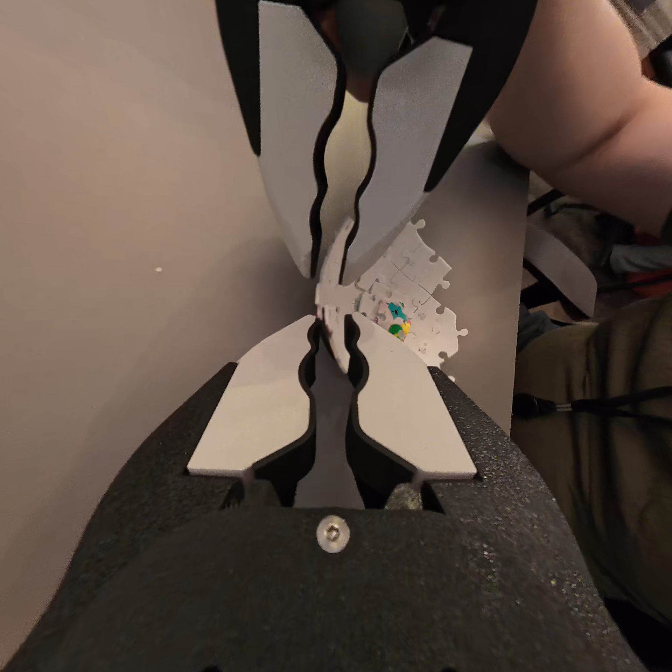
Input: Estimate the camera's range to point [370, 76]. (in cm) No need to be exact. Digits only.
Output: 11
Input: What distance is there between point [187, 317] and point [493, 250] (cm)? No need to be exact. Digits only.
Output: 27
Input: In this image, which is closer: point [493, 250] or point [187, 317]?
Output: point [187, 317]
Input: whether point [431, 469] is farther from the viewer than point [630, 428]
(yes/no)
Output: no
